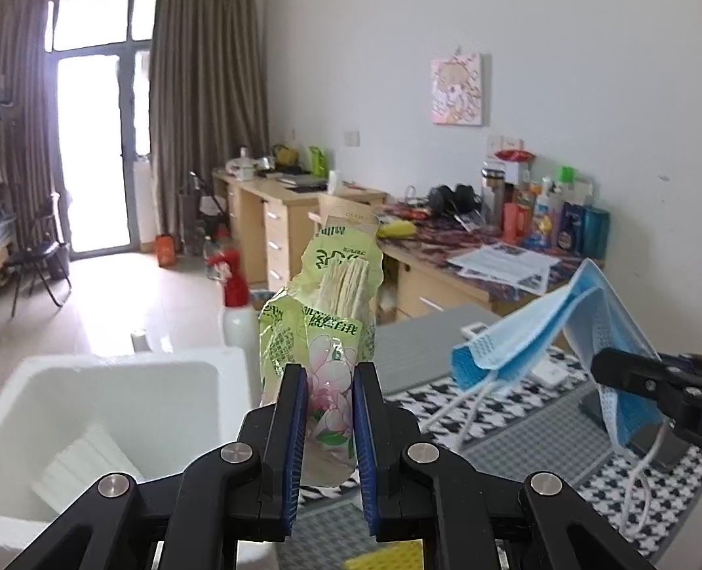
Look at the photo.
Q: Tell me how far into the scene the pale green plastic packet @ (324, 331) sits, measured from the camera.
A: Roughly 0.123 meters
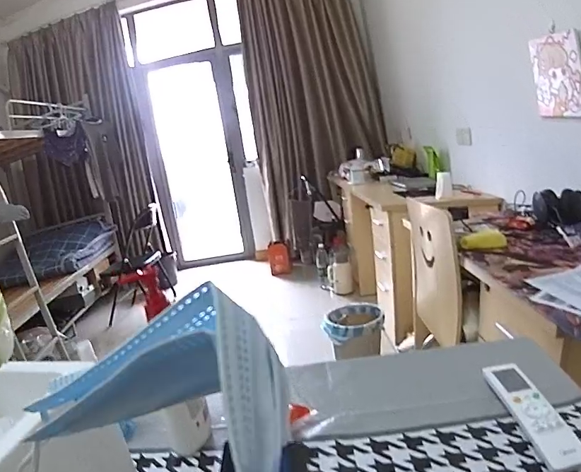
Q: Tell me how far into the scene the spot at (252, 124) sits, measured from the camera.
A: Roughly 3.781 meters
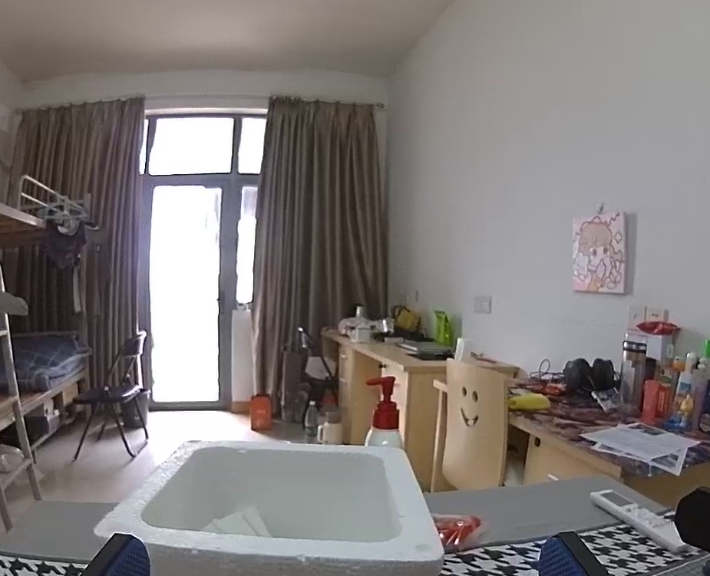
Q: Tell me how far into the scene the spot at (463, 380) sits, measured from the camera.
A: Roughly 1.409 meters
